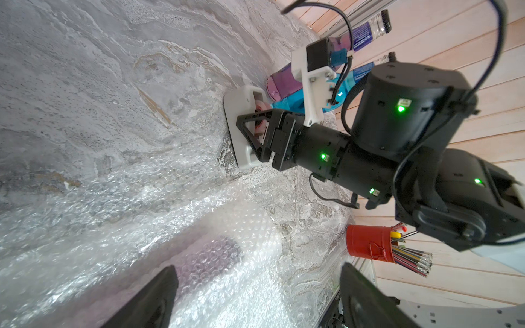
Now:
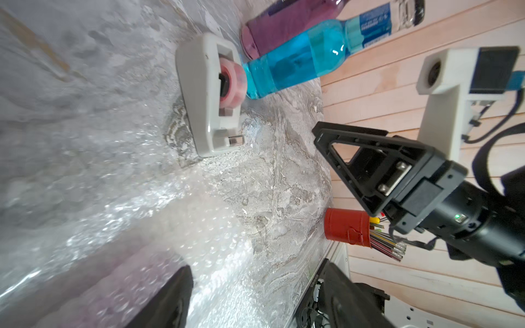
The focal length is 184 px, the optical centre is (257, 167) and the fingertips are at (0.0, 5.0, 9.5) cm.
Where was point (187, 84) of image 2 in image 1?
[232, 123]
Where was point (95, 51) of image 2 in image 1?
[182, 109]
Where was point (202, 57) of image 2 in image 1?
[245, 100]
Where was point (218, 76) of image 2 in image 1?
[254, 112]
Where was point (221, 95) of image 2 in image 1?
[256, 124]
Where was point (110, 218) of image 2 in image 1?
[192, 210]
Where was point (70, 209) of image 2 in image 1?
[170, 204]
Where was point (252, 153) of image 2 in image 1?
[277, 172]
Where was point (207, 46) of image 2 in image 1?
[246, 93]
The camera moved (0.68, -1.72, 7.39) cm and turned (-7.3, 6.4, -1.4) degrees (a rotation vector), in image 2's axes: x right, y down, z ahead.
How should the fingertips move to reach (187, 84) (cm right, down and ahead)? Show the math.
In image 1: (232, 123)
Lens distortion: small
With the camera's turn undone = (232, 123) rotated by (7.3, -6.4, 1.4) degrees = (211, 95)
Shift in x = 211 − 187 = 24 px
Pixels from centre = 211 − 257 = -46 px
Depth = (focal length × move right − pixels from centre × move ahead) ÷ shift = (184 × 0.68 − (-46) × 7.39) ÷ 24 = (125.12 − (-339.94)) ÷ 24 = 465.06 ÷ 24 = 19.4 cm
Right of the camera ≈ -7.4 cm
Down from the camera ≈ -8.2 cm
From the fingertips = (right, down, depth) − fingertips = (-7.4, -8.2, 19.4) − (0.0, 5.0, 9.5) = (-7.4, -13.2, 9.9) cm
Would the fingertips close on that exact spot? no
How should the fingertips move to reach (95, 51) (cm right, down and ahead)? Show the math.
In image 1: (182, 109)
Lens distortion: small
With the camera's turn undone = (182, 109) rotated by (7.3, -6.4, 1.4) degrees = (154, 75)
Shift in x = 154 − 95 = 59 px
Pixels from centre = 154 − 257 = -103 px
Depth = (focal length × move right − pixels from centre × move ahead) ÷ shift = (184 × 0.68 − (-103) × 7.39) ÷ 59 = (125.12 − (-761.17)) ÷ 59 = 886.29 ÷ 59 = 15.0 cm
Right of the camera ≈ -13.2 cm
Down from the camera ≈ -8.9 cm
From the fingertips = (right, down, depth) − fingertips = (-13.2, -8.9, 15.0) − (0.0, 5.0, 9.5) = (-13.2, -13.9, 5.5) cm
Would the fingertips close on that exact spot? no
